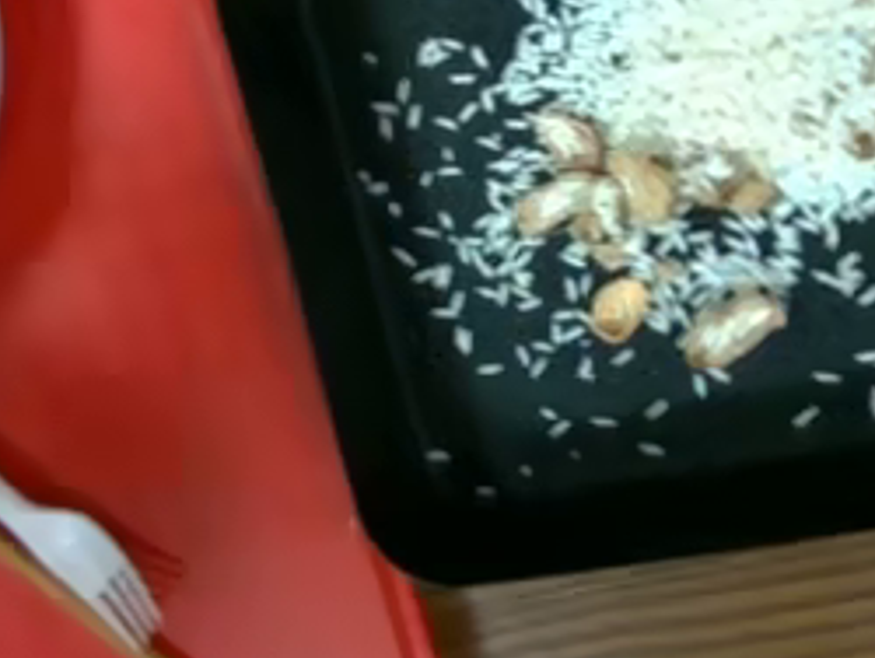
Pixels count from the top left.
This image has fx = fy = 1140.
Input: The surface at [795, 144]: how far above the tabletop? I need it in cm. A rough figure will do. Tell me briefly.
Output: Its height is 0 cm.
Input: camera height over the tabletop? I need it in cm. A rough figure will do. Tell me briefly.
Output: The camera is at 31 cm.
